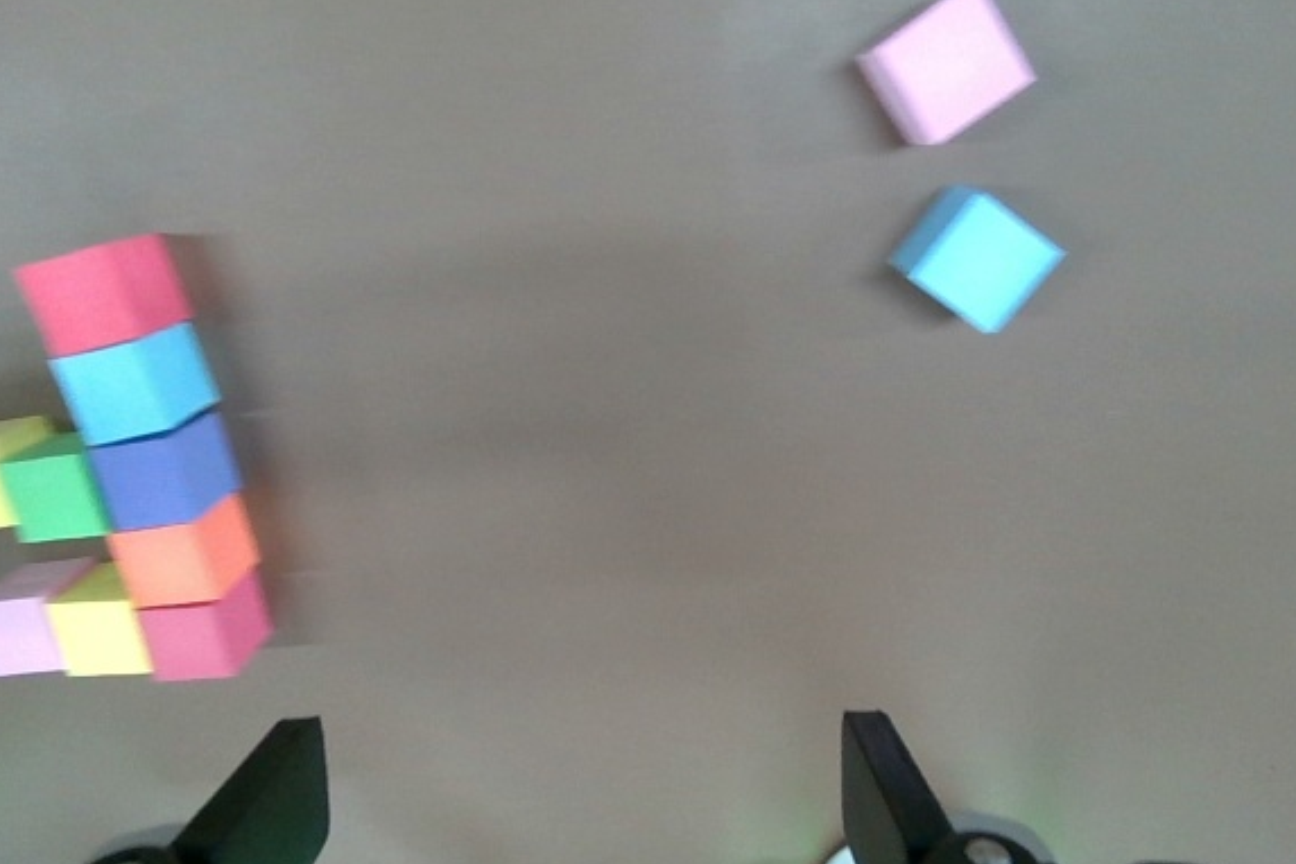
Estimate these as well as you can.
> Is a rightward move in the image the correct choice for getting from the light blue block at pixel [132, 390] to the pink block at pixel [951, 66]?
yes
> A curtain is raised over the photo from its bottom edge. Which of the pink block at pixel [951, 66] or the light blue block at pixel [132, 390] gets covered first?
the light blue block
> If the arm was aimed at the pink block at pixel [951, 66] but stopped at the light blue block at pixel [132, 390], on which side of its target did it miss, left or right?
left
> Which way, right or left, is the wrong direction to pan the camera to centre the hot-pink cube at pixel [193, 638]?
right
